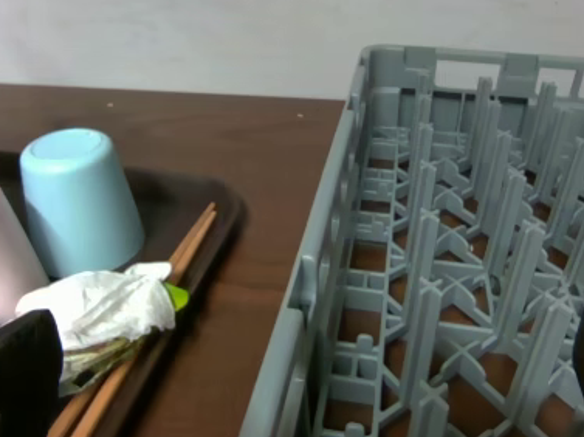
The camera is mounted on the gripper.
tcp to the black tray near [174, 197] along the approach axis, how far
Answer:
~11.9 in
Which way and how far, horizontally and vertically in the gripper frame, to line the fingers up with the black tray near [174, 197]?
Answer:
Left: 4.9 in, down: 5.0 in
